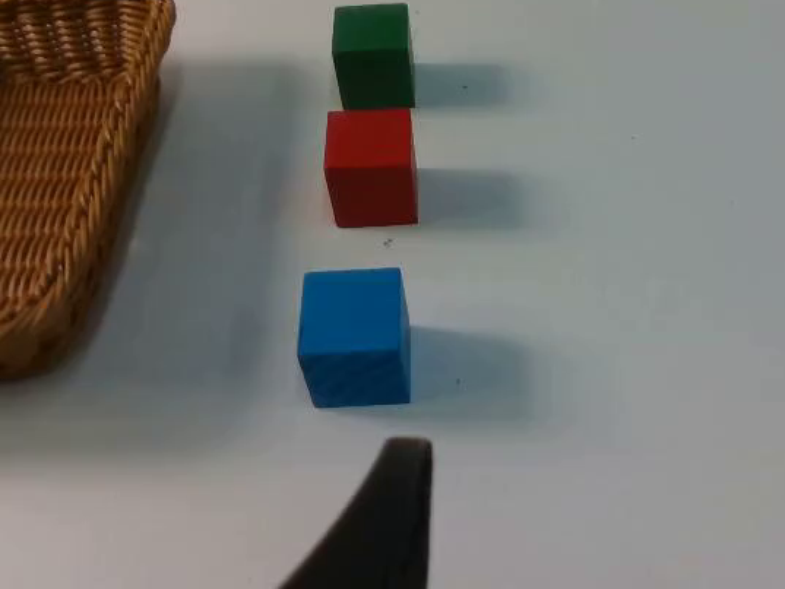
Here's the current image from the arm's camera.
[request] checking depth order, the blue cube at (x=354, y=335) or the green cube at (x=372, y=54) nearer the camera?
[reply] the blue cube
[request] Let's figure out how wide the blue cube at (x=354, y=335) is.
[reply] 0.050 meters
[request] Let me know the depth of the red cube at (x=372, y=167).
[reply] 0.493 meters
